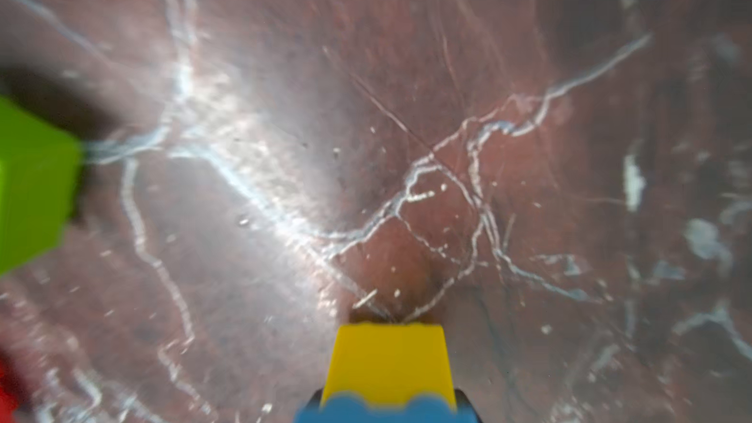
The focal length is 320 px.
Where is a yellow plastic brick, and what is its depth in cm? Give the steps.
Position in the image: (383, 367)
Edges: (330, 363), (449, 366)
Span in the image = √((449 - 330)² + (366 - 363)²) = 119 px
Actual span ≈ 3.2 cm
Distance = focal length · actual span / span in the image = 320 · 3.2 / 119 = 8.6 cm
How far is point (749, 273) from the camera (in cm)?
9.3
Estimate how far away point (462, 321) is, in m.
0.103
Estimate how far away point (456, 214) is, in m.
0.090
